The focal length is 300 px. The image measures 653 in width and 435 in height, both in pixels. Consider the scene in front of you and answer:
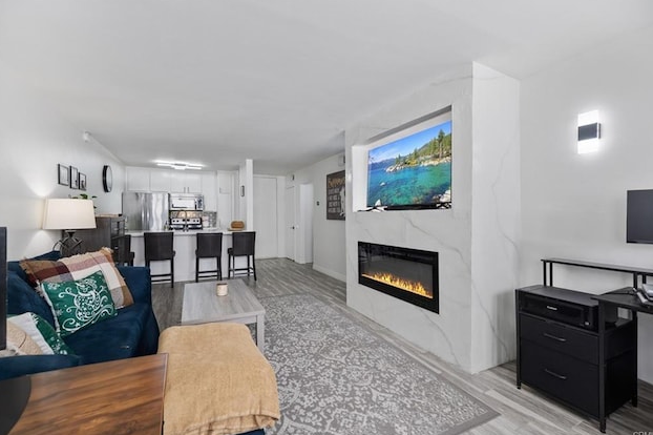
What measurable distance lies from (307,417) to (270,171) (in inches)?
258

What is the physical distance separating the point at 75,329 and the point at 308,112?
2.79 meters

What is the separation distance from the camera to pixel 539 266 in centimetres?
253

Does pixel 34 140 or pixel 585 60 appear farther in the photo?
pixel 34 140

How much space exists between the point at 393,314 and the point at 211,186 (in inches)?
243

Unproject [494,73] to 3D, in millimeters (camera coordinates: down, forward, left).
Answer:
(-1192, 2494, -1391)

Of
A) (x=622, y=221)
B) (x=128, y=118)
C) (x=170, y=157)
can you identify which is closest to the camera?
(x=622, y=221)

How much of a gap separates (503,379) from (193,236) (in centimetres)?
526

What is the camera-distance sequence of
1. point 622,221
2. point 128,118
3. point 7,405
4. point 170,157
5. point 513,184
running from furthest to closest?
1. point 170,157
2. point 128,118
3. point 513,184
4. point 622,221
5. point 7,405

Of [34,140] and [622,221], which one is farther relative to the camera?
[34,140]

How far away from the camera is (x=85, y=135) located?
3.98m

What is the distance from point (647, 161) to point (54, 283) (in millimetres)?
3973

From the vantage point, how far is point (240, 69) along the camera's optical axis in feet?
7.87

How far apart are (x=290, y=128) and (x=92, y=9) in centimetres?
250

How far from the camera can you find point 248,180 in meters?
6.19

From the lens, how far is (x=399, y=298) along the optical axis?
10.2ft

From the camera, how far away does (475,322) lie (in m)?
2.37

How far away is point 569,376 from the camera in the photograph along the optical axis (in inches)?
73.5

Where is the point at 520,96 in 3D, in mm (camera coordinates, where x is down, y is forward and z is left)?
(-1068, 2658, -1704)

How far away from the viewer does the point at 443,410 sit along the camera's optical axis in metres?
1.90

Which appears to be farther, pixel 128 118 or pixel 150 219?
pixel 150 219

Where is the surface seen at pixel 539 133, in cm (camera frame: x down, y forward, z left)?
(-70, 252, -178)

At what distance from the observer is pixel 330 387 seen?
2135mm
